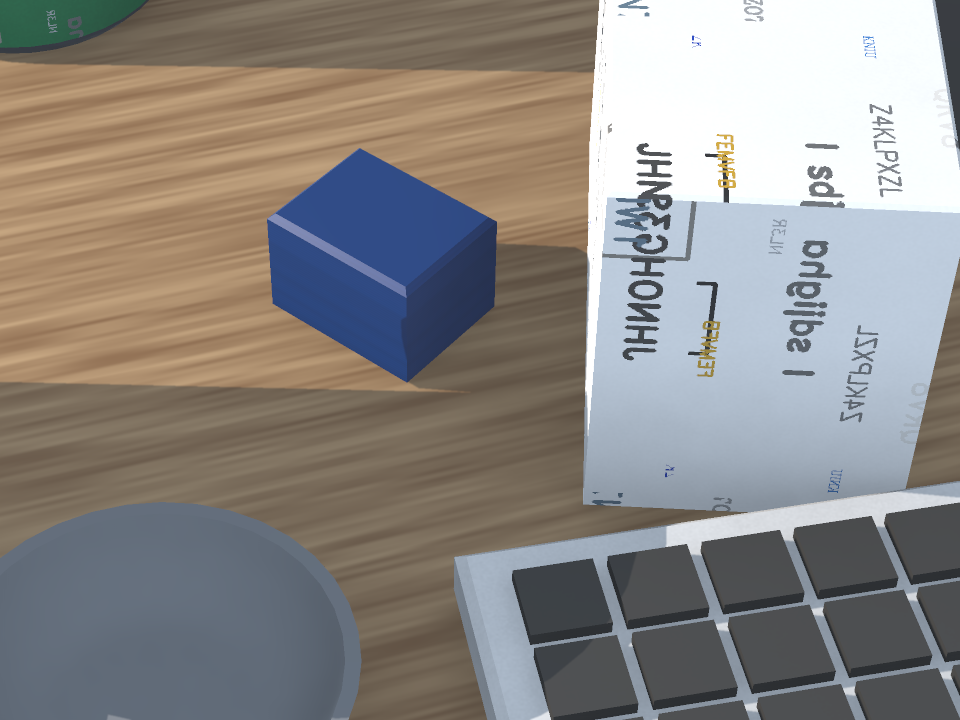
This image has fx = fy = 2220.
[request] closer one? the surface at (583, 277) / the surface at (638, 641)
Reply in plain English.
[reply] The surface at (638, 641) is closer to the camera.
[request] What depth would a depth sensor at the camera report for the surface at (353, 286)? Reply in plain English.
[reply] 18.8 inches from the camera.
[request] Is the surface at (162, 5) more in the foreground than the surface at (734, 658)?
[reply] no
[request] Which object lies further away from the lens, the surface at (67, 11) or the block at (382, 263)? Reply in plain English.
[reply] That's the surface at (67, 11).
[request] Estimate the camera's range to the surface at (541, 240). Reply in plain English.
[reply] The surface at (541, 240) sits about 20.5 inches away.
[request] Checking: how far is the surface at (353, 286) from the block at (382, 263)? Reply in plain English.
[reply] Around 0.4 inches.
